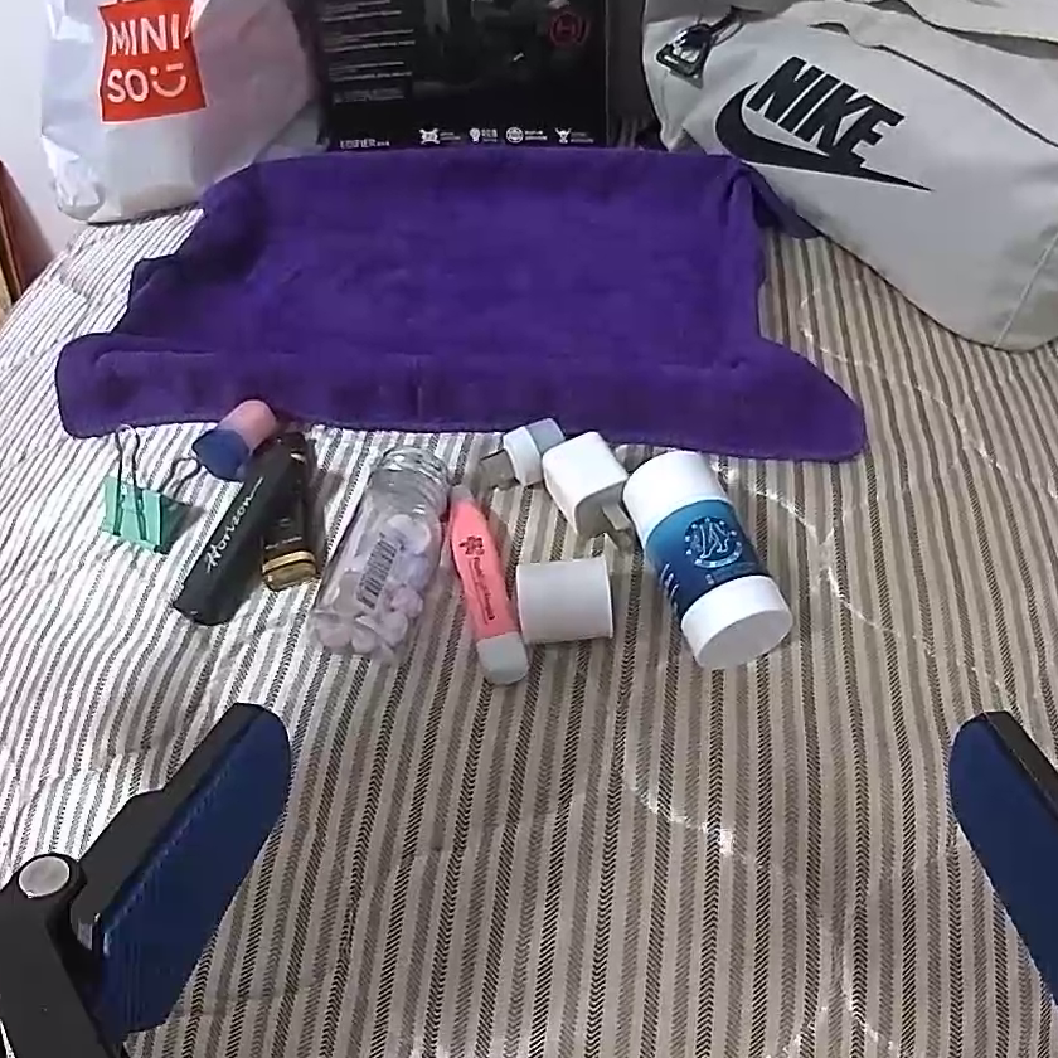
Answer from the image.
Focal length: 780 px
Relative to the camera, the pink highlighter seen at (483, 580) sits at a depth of 27.7 cm.
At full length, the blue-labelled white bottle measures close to 8.1 cm.
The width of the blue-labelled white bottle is 3.4 cm.
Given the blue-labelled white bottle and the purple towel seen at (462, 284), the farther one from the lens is the purple towel.
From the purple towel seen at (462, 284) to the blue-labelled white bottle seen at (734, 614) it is 25.3 cm.
